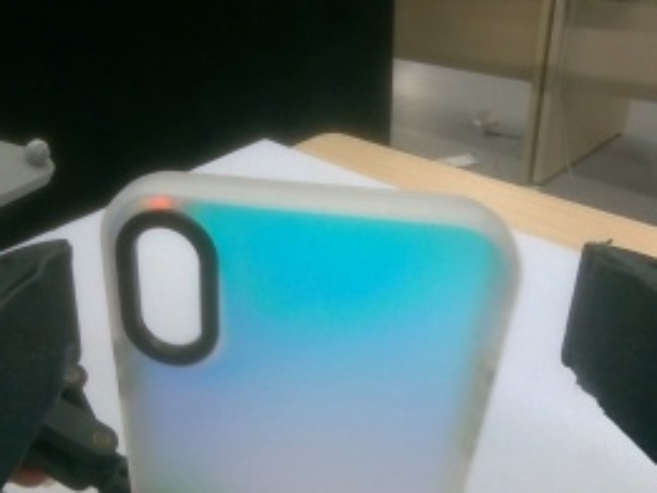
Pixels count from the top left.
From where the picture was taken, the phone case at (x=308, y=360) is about 8.4 cm away.
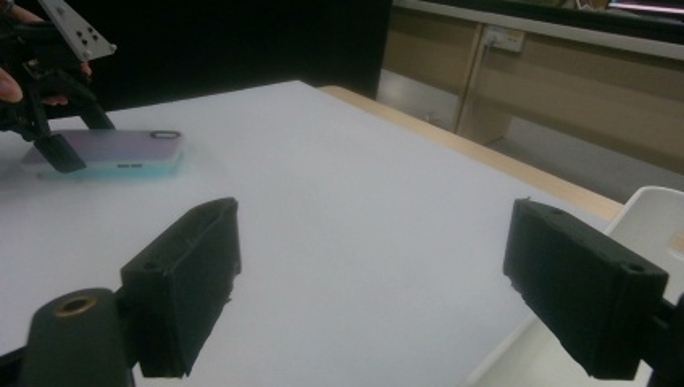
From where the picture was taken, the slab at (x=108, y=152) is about 36.9 cm away.
